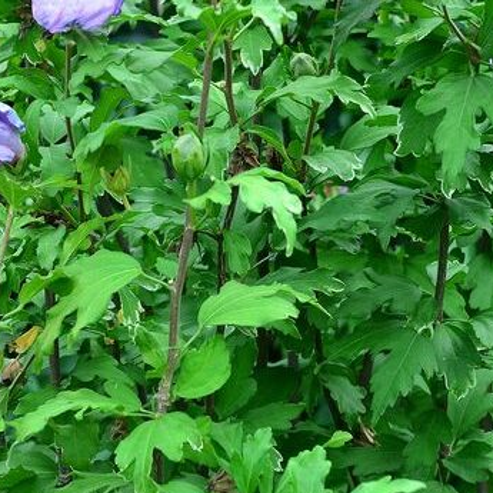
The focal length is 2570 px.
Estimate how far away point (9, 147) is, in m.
1.399
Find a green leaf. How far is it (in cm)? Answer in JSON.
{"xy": [66, 406], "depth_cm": 125.4}
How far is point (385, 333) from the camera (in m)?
1.430
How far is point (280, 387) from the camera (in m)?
1.441
